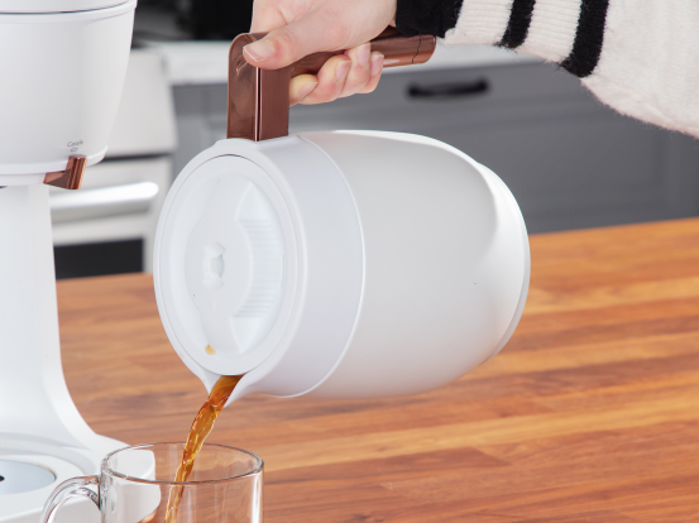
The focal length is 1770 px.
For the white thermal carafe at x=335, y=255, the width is 17.4 cm.
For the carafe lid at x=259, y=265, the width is 11.9 cm.
